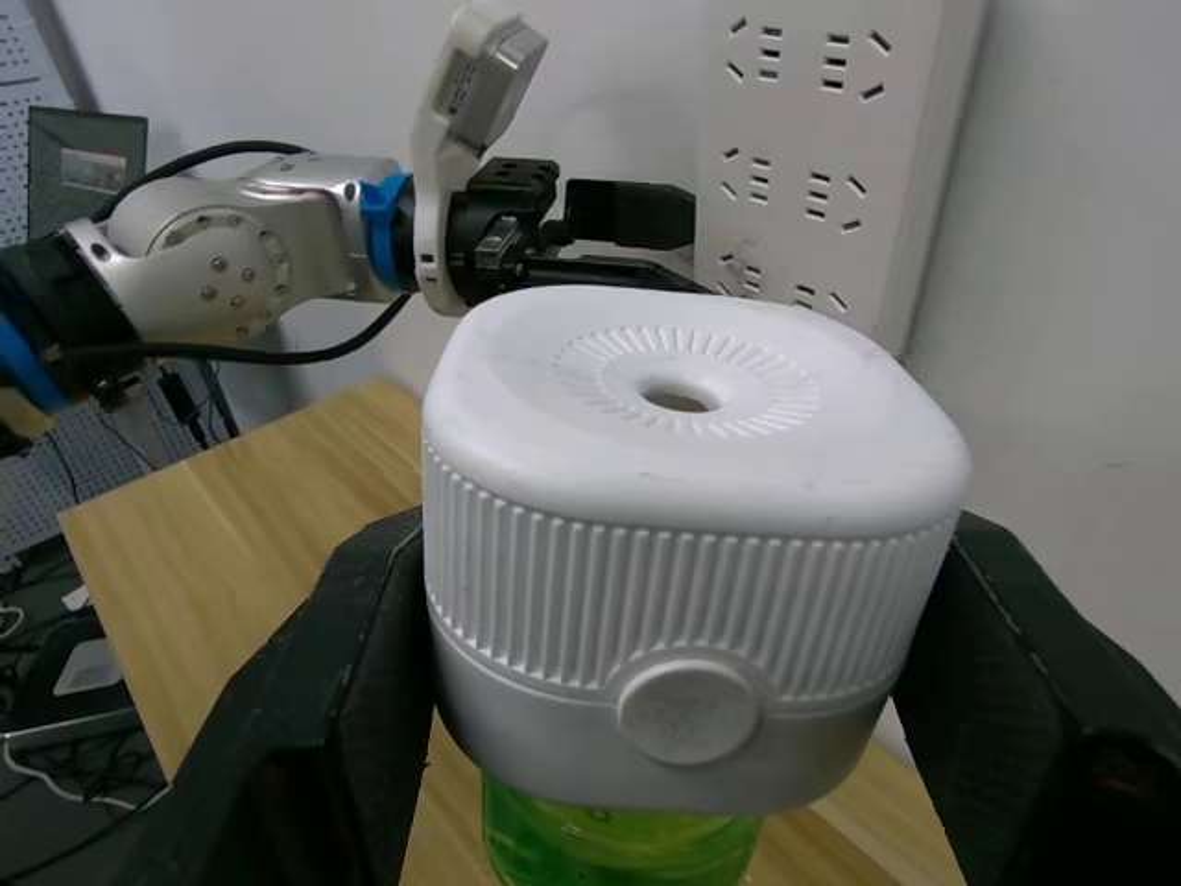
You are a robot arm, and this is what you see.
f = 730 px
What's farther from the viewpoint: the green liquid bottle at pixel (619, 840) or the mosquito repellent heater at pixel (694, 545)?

the green liquid bottle

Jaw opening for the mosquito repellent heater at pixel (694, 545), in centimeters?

approximately 5.0 cm

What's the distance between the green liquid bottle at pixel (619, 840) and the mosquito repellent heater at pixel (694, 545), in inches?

approximately 1.7 in

